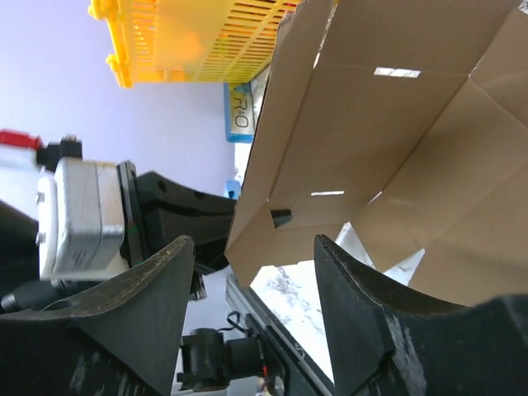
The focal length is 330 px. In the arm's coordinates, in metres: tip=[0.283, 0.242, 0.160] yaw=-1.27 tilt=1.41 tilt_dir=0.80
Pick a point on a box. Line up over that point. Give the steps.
Box: pixel (407, 109)
Spot straight below the gripper: (253, 242)
Gap right in the picture ≈ -0.008 m (measured in the arm's xy plane; from this camera angle, the point appears right of the landing spot)
Gap up in the picture ≈ 0.084 m
Picture right, in the arm's axes = (cos(yaw), sin(yaw)) = (cos(-1.27), sin(-1.27)) = (0.296, -0.955)
Picture up, in the arm's axes = (-sin(yaw), cos(yaw)) = (0.955, 0.296)
Move = gap right · picture right + gap up · picture up = -0.008 · (0.296, -0.955) + 0.084 · (0.955, 0.296) = (0.078, 0.033) m
Goal = tip + move = (0.283, 0.242) + (0.078, 0.033) = (0.361, 0.275) m
Distance to move = √(0.078² + 0.033²) = 0.085 m
Already lined up (within 0.02 m)? 0.085 ≥ 0.02, so no
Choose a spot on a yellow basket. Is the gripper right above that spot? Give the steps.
Yellow basket: pixel (167, 40)
Spot straight below the gripper: (253, 242)
Gap right in the picture ≈ -0.242 m
Gap up in the picture ≈ 0.265 m
Picture right, in the arm's axes = (cos(yaw), sin(yaw)) = (cos(-1.27), sin(-1.27)) = (0.296, -0.955)
Picture up, in the arm's axes = (-sin(yaw), cos(yaw)) = (0.955, 0.296)
Move = gap right · picture right + gap up · picture up = -0.242 · (0.296, -0.955) + 0.265 · (0.955, 0.296) = (0.181, 0.310) m
Goal = tip + move = (0.283, 0.242) + (0.181, 0.310) = (0.464, 0.552) m
Distance to move = √(0.181² + 0.310²) = 0.359 m
Lined up (within 0.02 m)? 0.359 ≥ 0.02, so no
